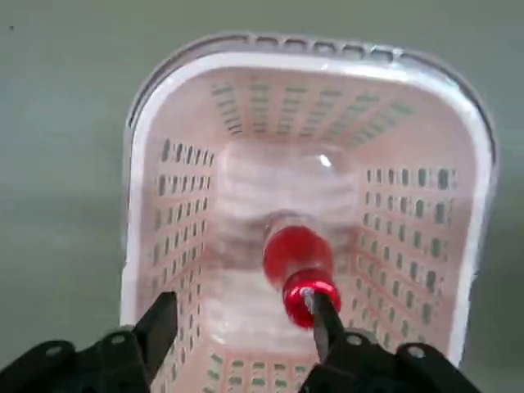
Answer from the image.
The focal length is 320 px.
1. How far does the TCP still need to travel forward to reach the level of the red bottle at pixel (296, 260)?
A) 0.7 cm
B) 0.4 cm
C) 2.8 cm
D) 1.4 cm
C)
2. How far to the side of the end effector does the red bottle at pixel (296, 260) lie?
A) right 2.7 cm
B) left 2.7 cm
A)
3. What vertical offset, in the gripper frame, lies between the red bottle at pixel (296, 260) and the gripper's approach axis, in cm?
up 1.3 cm
